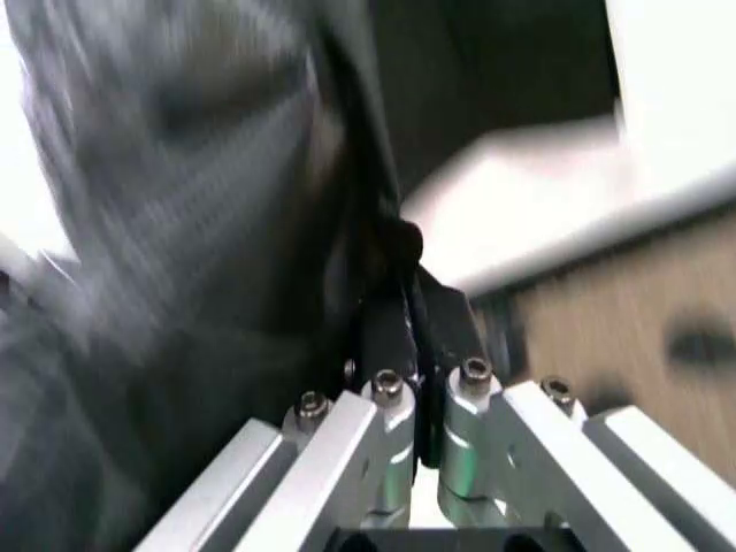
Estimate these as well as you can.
> What distance separates point [633, 66] from the camera in cm?
39.9 cm, roughly.
